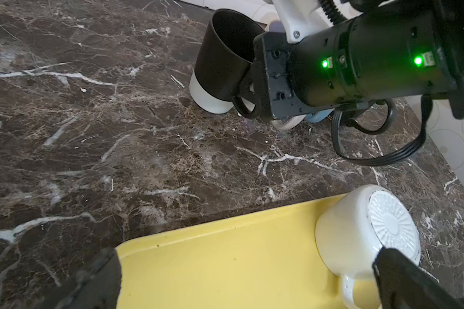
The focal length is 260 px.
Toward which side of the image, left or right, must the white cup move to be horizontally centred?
left
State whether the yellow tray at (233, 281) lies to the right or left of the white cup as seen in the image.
left
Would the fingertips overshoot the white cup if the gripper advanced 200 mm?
yes
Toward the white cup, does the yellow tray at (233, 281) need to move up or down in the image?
up
